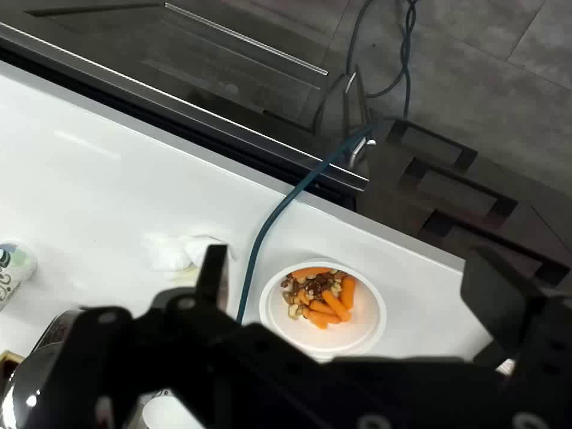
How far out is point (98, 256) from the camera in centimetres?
60.3

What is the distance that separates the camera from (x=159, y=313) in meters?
0.116

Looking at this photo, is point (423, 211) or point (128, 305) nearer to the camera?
point (128, 305)

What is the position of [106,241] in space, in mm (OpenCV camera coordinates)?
(-248, 37, 589)

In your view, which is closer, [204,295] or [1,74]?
[204,295]

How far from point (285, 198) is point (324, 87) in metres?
0.694

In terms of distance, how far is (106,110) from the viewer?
1.693 ft

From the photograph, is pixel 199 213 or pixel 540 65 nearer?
pixel 199 213

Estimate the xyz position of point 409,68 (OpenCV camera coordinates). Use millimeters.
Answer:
(350, -418, 1276)

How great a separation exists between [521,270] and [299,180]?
1.213 ft

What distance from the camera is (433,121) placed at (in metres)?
1.335

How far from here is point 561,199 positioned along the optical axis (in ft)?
4.112

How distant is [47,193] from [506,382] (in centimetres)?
60.2

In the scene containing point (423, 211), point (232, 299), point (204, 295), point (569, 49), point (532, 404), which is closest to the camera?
point (532, 404)

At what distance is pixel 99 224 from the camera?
577 mm

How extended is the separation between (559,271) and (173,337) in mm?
713

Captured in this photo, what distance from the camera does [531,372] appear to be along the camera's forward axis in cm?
8.5

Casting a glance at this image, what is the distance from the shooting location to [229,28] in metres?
1.266

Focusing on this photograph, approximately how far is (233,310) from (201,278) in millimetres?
501

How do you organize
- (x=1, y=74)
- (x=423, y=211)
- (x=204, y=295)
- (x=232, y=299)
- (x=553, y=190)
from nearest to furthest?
(x=204, y=295)
(x=1, y=74)
(x=232, y=299)
(x=423, y=211)
(x=553, y=190)

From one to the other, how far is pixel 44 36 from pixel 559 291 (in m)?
0.790

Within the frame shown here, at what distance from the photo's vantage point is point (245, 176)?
0.525 meters

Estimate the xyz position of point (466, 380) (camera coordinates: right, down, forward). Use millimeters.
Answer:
(37, 34, 92)
